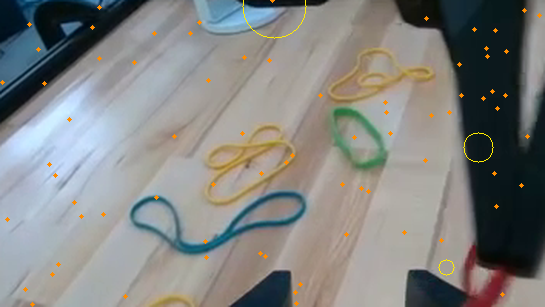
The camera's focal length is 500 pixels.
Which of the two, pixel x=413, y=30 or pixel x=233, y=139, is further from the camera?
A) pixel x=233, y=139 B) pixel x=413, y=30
B)
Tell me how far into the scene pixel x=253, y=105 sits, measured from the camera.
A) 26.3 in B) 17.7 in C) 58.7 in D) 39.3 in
B)
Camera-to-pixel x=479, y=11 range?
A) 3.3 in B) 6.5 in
A)
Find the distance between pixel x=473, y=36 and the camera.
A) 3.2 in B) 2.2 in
A)
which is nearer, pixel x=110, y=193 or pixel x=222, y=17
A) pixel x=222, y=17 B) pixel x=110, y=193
B)
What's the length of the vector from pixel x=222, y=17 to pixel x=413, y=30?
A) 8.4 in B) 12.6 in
A)
